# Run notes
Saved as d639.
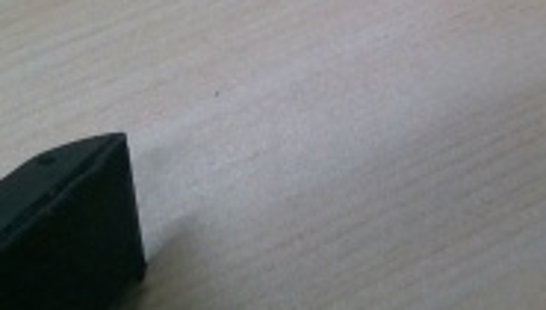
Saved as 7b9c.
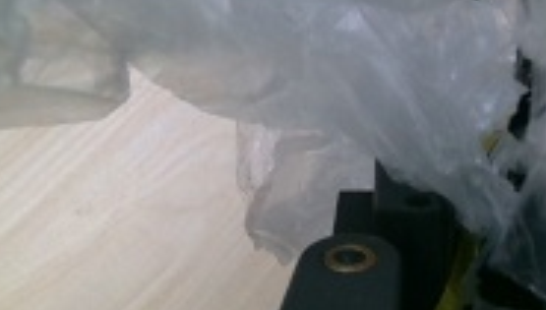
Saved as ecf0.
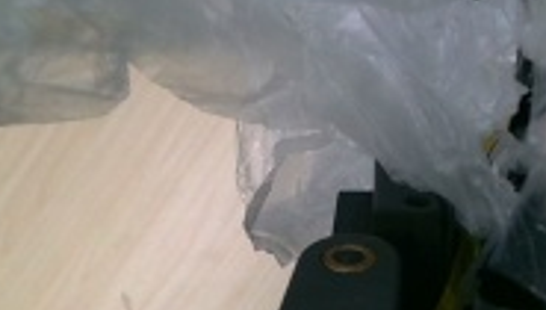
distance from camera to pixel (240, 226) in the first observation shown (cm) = 10.4
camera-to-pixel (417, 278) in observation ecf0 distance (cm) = 8.2
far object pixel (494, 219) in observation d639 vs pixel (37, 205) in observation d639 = pixel (494, 219) in observation d639
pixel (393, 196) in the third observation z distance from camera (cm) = 8.6
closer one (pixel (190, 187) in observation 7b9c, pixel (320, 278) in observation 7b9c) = pixel (320, 278) in observation 7b9c
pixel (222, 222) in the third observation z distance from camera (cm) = 47.1
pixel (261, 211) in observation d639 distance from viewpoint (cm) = 10.4
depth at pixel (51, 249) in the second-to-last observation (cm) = 28.7
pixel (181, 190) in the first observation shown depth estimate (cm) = 10.8
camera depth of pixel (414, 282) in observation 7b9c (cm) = 8.2
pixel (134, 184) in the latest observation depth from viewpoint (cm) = 50.0
